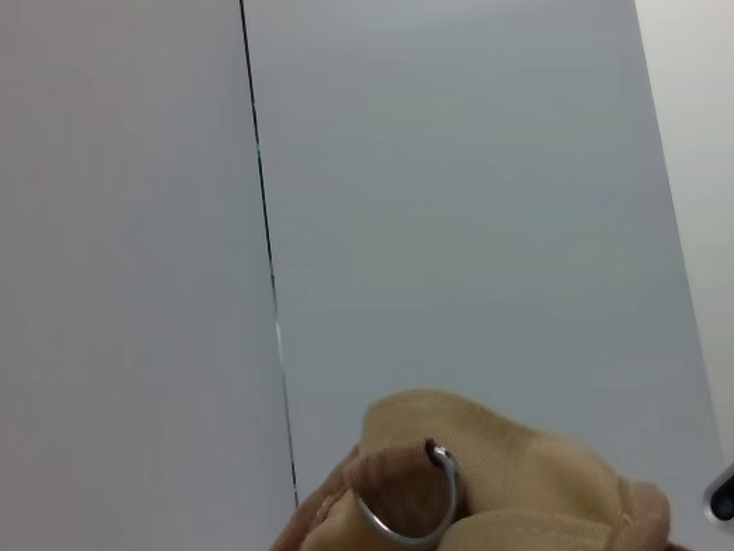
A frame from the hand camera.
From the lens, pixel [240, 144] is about 90.2 cm away.
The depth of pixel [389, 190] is 88.7 cm.
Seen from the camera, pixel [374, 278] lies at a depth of 88.3 cm.
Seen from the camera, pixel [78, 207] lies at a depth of 63.0 cm.
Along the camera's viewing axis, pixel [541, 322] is 83.2 cm out.
